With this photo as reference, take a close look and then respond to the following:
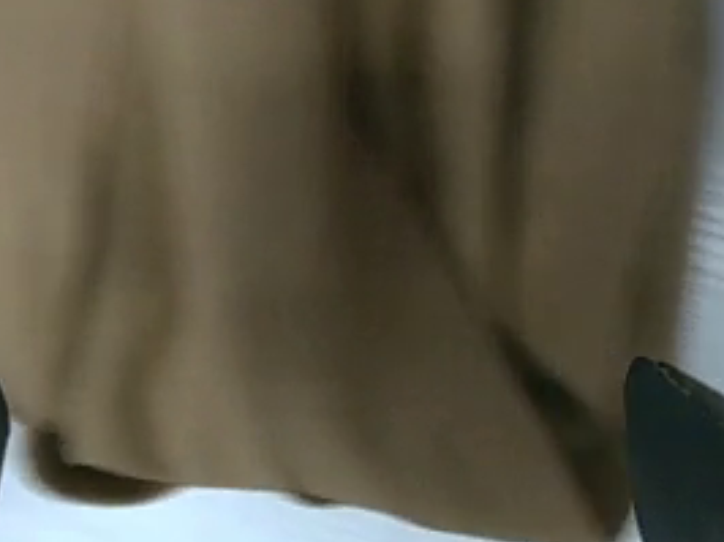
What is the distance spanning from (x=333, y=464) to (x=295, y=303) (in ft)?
0.112

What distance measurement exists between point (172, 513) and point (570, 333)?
0.150m

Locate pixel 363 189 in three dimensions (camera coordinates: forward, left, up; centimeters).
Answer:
(20.2, 0.0, 1.5)

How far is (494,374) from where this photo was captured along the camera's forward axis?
200 mm

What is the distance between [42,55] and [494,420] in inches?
5.01

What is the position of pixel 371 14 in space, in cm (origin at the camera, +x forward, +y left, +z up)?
(19.3, -0.2, 4.6)

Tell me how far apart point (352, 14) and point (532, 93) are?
37 mm

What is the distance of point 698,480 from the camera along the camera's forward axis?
0.397 ft

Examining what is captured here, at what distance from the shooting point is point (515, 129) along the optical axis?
0.183m

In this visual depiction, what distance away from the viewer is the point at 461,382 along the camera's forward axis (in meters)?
0.202

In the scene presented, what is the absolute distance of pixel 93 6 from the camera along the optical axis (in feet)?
0.738

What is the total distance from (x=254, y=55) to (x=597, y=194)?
65 mm

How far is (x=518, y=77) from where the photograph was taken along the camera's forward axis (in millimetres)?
180

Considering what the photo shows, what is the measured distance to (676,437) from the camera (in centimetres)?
12.9

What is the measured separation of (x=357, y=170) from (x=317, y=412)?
0.158 feet

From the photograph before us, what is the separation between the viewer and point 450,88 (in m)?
0.184

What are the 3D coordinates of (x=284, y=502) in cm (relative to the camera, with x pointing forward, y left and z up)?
(26.9, 1.9, -5.8)

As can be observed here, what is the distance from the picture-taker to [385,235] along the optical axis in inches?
8.01
